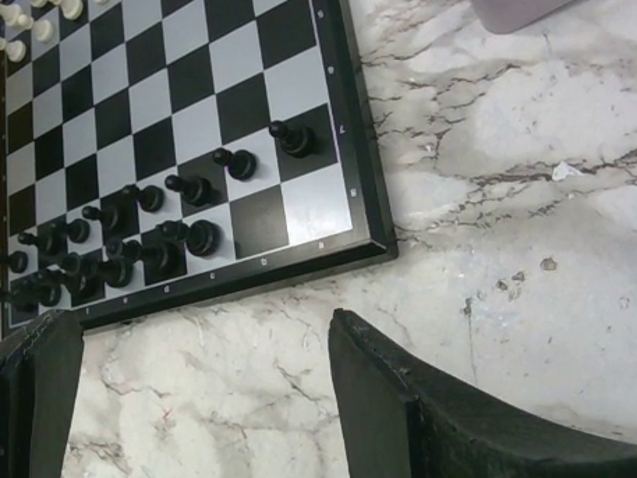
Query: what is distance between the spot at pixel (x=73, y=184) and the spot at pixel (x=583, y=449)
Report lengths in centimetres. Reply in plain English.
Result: 36.2 cm or so.
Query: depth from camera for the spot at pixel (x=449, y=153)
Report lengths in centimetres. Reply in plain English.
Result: That's 28.0 cm.
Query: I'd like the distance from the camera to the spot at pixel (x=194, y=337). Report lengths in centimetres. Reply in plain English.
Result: Its depth is about 32.9 cm.
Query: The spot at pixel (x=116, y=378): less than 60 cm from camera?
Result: yes
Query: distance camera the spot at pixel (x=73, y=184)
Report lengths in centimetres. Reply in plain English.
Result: I'd estimate 37.3 cm.
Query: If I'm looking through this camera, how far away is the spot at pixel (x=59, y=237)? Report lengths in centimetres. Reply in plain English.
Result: Roughly 37.1 cm.
